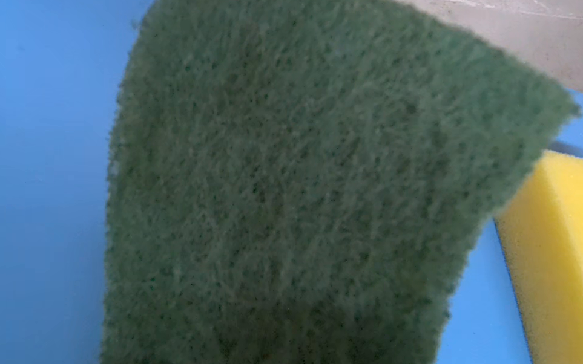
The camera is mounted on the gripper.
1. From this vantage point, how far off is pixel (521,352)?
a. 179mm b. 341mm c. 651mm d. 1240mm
a. 179mm
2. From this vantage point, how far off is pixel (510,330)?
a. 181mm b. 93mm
a. 181mm
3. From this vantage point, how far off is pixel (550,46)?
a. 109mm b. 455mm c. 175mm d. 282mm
b. 455mm
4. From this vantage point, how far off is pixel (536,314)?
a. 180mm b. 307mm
a. 180mm
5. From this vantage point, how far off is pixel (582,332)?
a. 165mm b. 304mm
a. 165mm
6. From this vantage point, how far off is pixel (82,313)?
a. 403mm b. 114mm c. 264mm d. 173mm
b. 114mm
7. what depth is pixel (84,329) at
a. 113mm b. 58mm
a. 113mm
